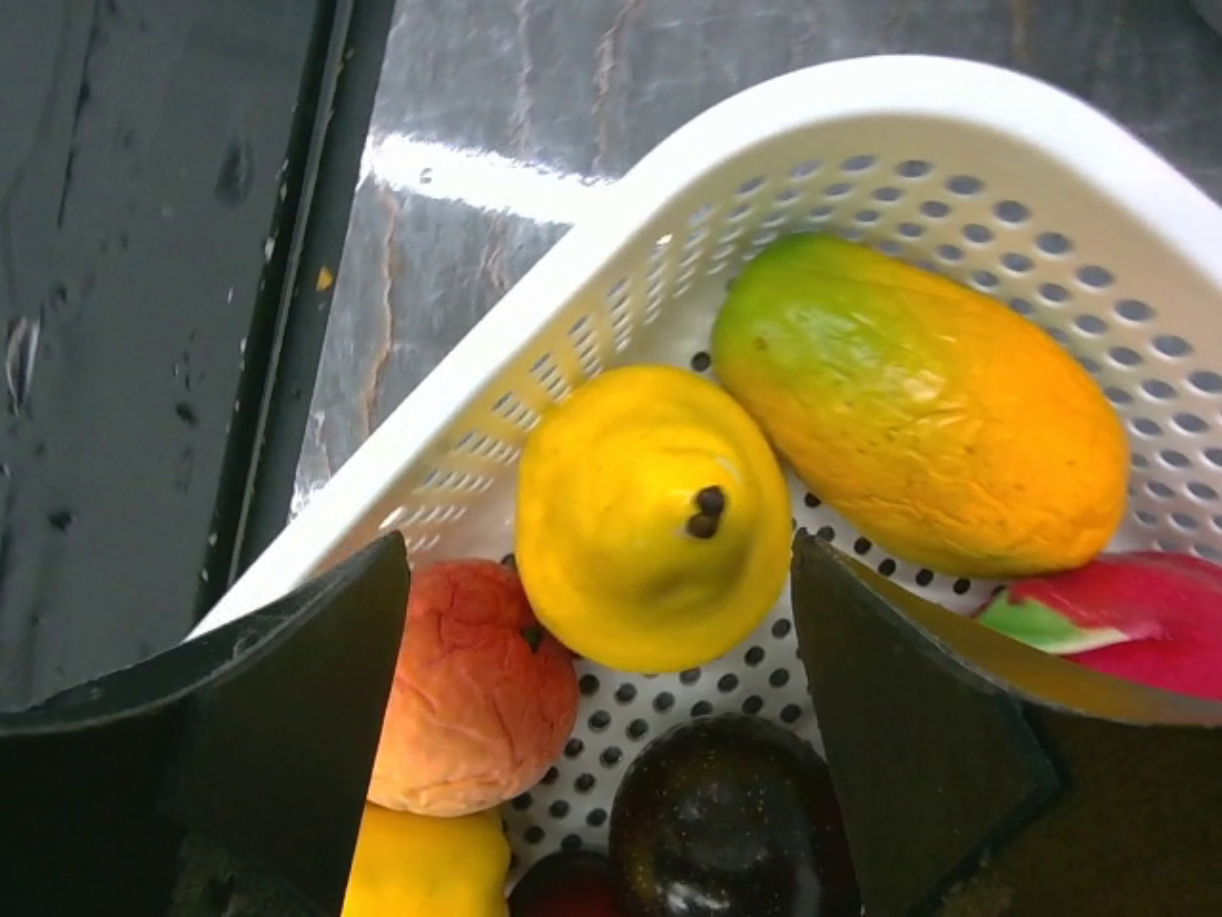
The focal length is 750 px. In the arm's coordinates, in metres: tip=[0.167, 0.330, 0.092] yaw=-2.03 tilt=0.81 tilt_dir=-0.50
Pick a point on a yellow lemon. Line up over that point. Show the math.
Yellow lemon: pixel (650, 518)
Spot straight below the gripper: (597, 564)
Error right in the image ≈ 0.009 m
Error up in the image ≈ 0.010 m
Image right, in the arm's axes = (cos(yaw), sin(yaw)) = (cos(-2.03), sin(-2.03)) = (-0.443, -0.896)
Image up, in the arm's axes = (-sin(yaw), cos(yaw)) = (0.896, -0.443)
Move = error right × image right + error up × image up = 0.009 × (-0.443, -0.896) + 0.010 × (0.896, -0.443) = (0.005, -0.012) m
New position = tip + move = (0.167, 0.330) + (0.005, -0.012) = (0.172, 0.318) m
Distance to move = √(0.005² + (-0.012)²) = 0.013 m
Lined up already (within 0.02 m)? 0.013 < 0.02, so yes
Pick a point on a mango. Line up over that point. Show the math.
Mango: pixel (927, 430)
Spot straight below the gripper: (597, 564)
Error right in the image ≈ 0.073 m
Error up in the image ≈ 0.026 m
Image right, in the arm's axes = (cos(yaw), sin(yaw)) = (cos(-2.03), sin(-2.03)) = (-0.443, -0.896)
Image up, in the arm's axes = (-sin(yaw), cos(yaw)) = (0.896, -0.443)
Move = error right × image right + error up × image up = 0.073 × (-0.443, -0.896) + 0.026 × (0.896, -0.443) = (-0.009, -0.077) m
New position = tip + move = (0.167, 0.330) + (-0.009, -0.077) = (0.158, 0.253) m
Distance to move = √((-0.009)² + (-0.077)²) = 0.078 m
Lined up already (within 0.02 m)? 0.078 ≥ 0.02, so no
